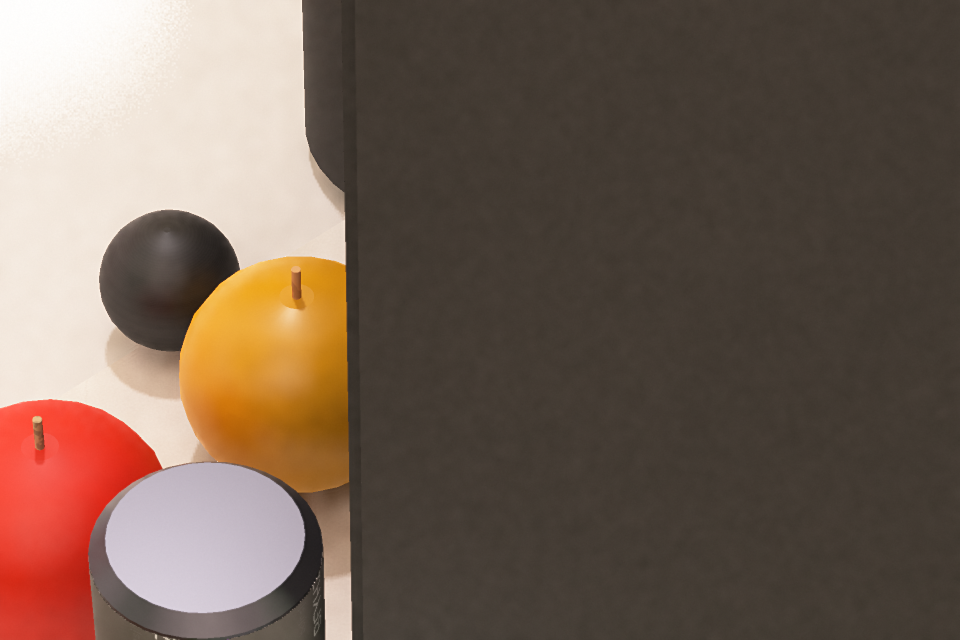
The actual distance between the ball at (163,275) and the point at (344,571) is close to 10 centimetres.
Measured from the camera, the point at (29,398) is 109 centimetres away.
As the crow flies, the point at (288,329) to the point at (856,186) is 32 centimetres.
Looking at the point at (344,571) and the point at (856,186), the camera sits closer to the point at (856,186).
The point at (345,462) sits 104 centimetres from the camera.
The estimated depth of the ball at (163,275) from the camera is 107 centimetres.
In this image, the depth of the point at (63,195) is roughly 115 centimetres.
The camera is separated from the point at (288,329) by 103 centimetres.
